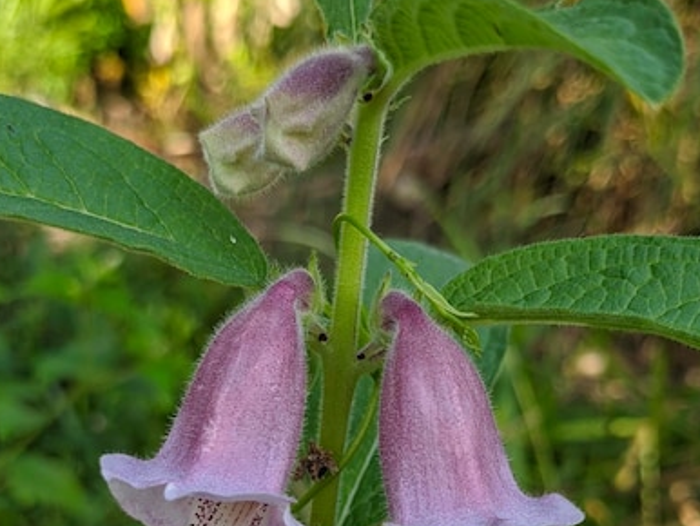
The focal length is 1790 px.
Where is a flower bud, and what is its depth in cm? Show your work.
Position in the image: (312, 106)
Endpoints: (271, 162), (358, 46)
Apparent size = sqrt((358 - 271)^2 + (162 - 46)^2) = 145 px
True size ≈ 1.3 cm
Distance from the camera = focal length * true size / apparent size = 1790 * 1.3 / 145 = 16.0 cm
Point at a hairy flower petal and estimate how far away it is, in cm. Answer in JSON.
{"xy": [445, 496], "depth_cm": 16.4}
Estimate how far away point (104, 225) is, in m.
0.16
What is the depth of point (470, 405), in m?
0.17
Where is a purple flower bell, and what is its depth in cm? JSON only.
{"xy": [229, 477], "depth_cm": 16.0}
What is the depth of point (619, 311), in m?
0.15
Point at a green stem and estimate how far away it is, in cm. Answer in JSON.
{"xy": [347, 300], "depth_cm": 17.4}
